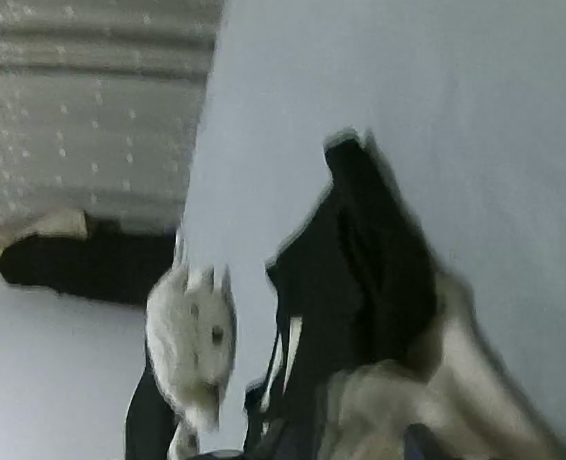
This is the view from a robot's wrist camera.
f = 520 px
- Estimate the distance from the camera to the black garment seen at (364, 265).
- 24.3 cm.
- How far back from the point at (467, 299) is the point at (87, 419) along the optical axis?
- 200.2 cm.
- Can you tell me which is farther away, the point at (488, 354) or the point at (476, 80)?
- The point at (476, 80).
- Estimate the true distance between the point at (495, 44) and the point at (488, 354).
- 12.2 cm.
